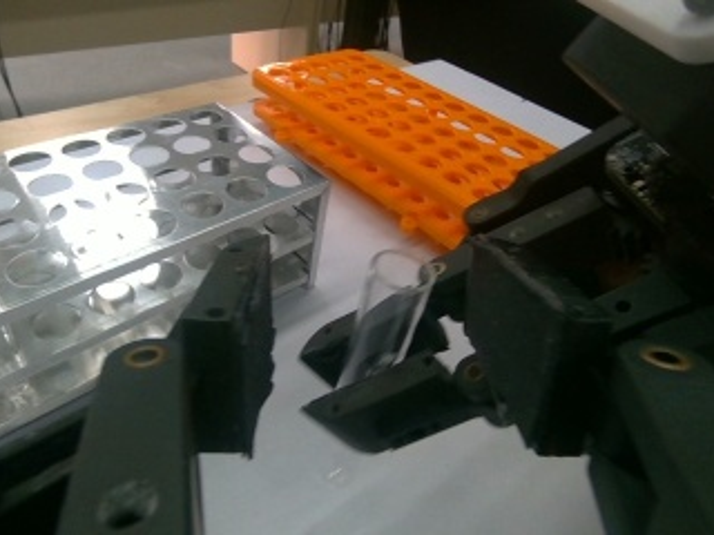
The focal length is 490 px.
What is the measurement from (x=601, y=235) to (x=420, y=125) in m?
0.240

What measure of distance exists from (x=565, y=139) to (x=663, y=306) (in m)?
0.438

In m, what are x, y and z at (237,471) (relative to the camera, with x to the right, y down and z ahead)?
(-0.050, 0.086, 0.200)

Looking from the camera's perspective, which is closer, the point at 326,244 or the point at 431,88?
the point at 326,244

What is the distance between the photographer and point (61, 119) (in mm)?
417

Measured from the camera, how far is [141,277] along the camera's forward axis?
0.675ft

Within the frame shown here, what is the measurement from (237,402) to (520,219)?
0.336 feet

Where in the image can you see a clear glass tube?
(389, 304)

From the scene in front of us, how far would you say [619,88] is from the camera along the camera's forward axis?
99 mm

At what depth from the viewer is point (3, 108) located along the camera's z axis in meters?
1.291

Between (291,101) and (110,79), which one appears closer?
(291,101)

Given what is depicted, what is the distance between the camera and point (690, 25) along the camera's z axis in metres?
0.073

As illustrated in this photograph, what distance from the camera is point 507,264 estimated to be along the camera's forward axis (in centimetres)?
9.0

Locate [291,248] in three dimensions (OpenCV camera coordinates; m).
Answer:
(-0.034, -0.010, 0.248)

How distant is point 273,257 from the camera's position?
244 millimetres

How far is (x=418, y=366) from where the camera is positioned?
11.9 cm

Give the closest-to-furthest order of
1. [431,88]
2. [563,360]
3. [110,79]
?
[563,360] < [431,88] < [110,79]

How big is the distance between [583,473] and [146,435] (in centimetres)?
22.7
